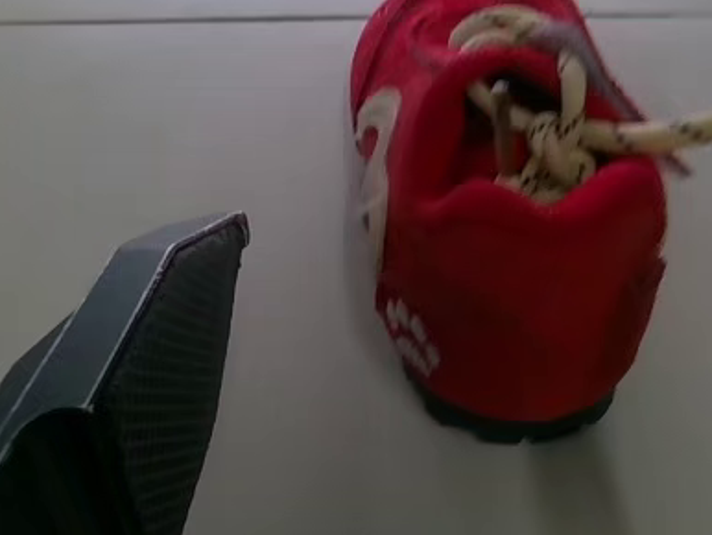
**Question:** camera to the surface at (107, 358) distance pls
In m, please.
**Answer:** 0.065 metres.

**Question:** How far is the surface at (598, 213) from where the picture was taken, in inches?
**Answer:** I'd say 4.4 inches.

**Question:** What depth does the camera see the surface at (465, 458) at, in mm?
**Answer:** The camera is 151 millimetres from the surface at (465, 458).

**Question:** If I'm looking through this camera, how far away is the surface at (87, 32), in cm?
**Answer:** Its depth is about 27.4 centimetres.

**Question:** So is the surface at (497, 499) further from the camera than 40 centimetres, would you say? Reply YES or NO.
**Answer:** NO

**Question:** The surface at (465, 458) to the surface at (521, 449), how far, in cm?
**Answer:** 1.2 centimetres or so.

